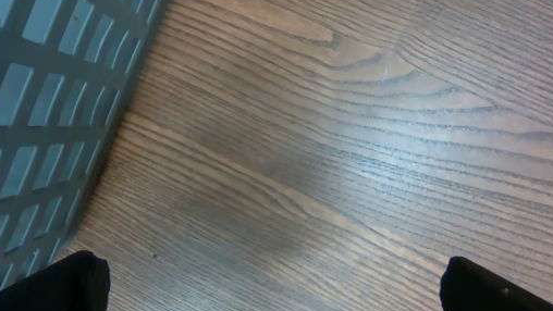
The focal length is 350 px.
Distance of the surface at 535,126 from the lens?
0.264 m

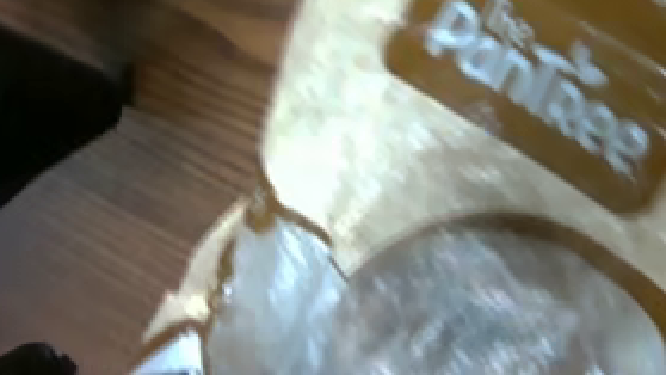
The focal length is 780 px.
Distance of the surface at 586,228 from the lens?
0.164 m

